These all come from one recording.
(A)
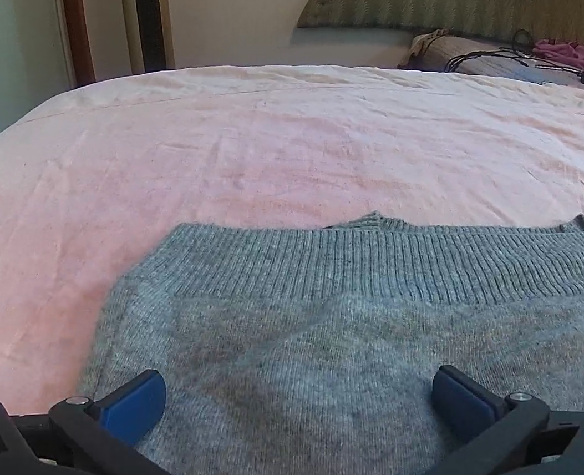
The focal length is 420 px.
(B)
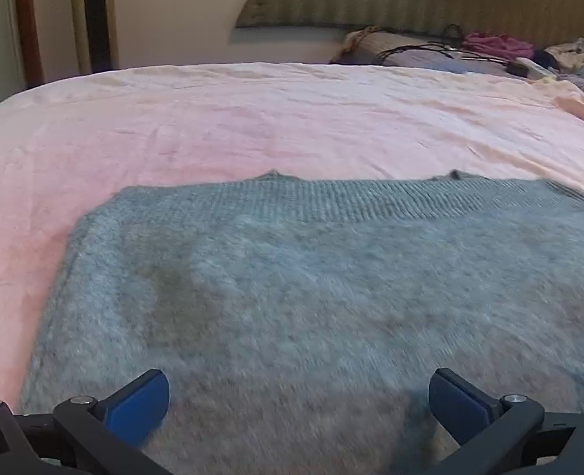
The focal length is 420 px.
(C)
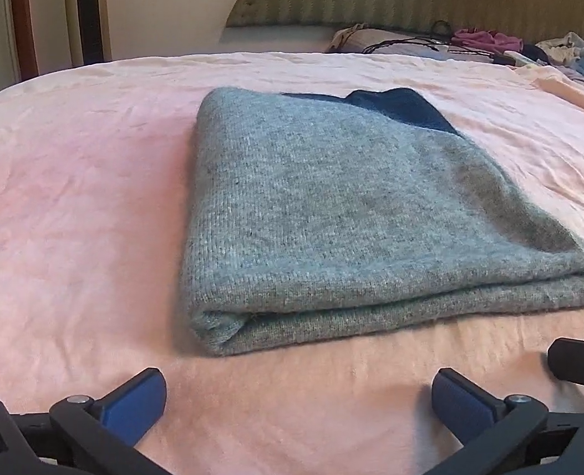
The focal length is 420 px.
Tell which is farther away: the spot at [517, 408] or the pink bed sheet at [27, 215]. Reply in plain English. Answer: Looking at the spot at [517, 408] and the pink bed sheet at [27, 215], the one further back is the pink bed sheet at [27, 215].
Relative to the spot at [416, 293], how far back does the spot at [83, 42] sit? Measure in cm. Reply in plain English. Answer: The distance from the camera to the spot at [83, 42] exceeds that to the spot at [416, 293] by 86.5 cm.
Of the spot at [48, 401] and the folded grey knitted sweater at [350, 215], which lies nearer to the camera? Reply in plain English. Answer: In this photo, of the spot at [48, 401] and the folded grey knitted sweater at [350, 215], the one closer to the camera is the spot at [48, 401].
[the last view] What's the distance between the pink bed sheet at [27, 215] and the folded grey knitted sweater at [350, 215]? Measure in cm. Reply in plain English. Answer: The actual distance between the pink bed sheet at [27, 215] and the folded grey knitted sweater at [350, 215] is close to 19.9 cm.
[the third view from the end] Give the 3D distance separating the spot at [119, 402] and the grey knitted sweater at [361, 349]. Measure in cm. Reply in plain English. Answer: Taking depth into account, the spot at [119, 402] and the grey knitted sweater at [361, 349] are 8.7 cm apart.
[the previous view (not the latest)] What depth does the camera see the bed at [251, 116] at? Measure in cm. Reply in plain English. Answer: The camera sees the bed at [251, 116] at a depth of 43.3 cm.
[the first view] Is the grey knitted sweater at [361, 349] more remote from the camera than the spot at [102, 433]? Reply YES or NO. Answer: YES
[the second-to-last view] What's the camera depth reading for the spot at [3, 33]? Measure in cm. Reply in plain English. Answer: The spot at [3, 33] sits 97.2 cm from the camera.
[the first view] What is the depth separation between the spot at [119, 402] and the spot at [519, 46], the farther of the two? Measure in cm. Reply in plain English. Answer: Relative to the spot at [119, 402], the spot at [519, 46] is further back by 108.2 cm.
